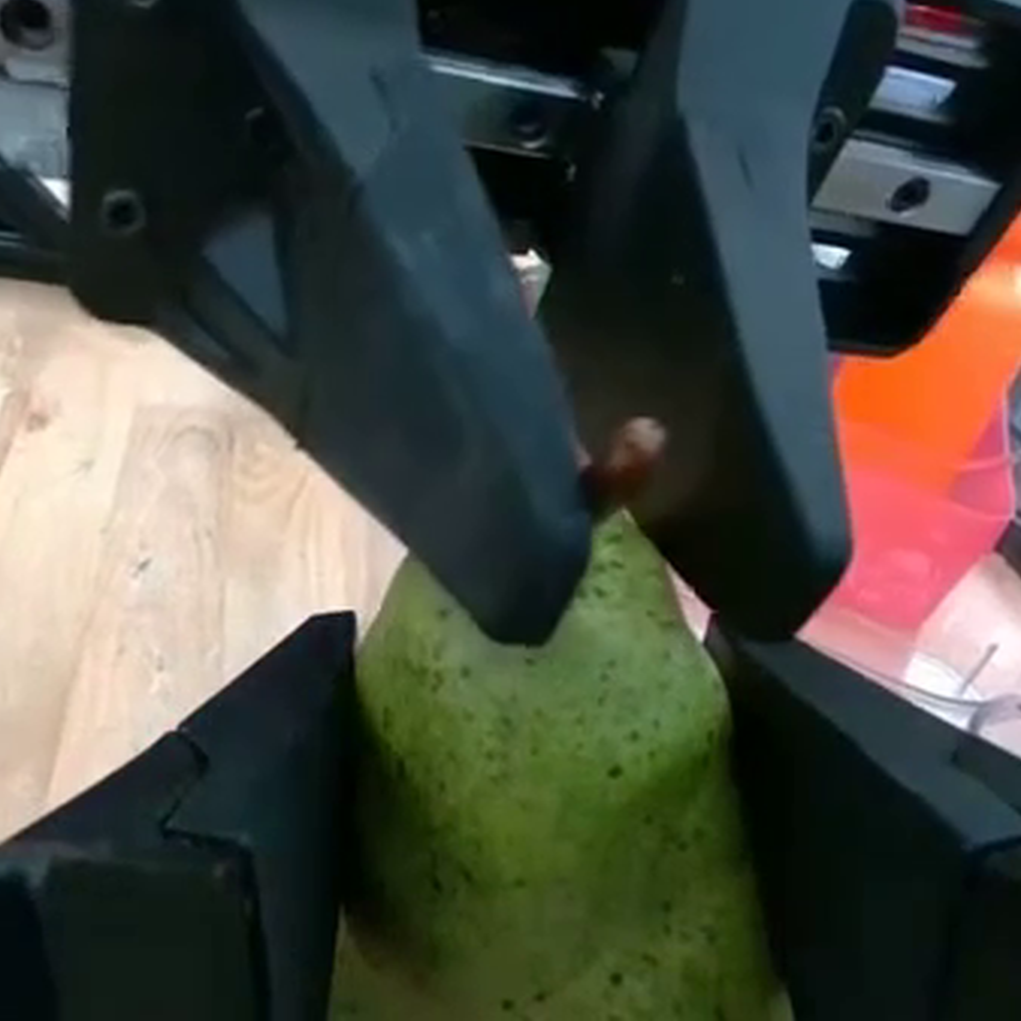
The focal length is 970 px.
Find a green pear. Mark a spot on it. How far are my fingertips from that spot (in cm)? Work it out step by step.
Where the fingertips would meet: at (531, 643), depth ≈ 10.9 cm
Green pear: at (566, 750), depth ≈ 7.8 cm
Forward = object depth − fingertip depth = 7.8 − 10.9 = -3.1 cm
Right of the fingertips ≈ 0.0 cm
Down from the fingertips ≈ 0.3 cm
Total distance = √(forward² + right² + down²) = √((-3.1)² + 0.0² + 0.3²) = 3.1 cm
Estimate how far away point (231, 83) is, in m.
0.10
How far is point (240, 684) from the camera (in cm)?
8.3
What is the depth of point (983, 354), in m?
0.44
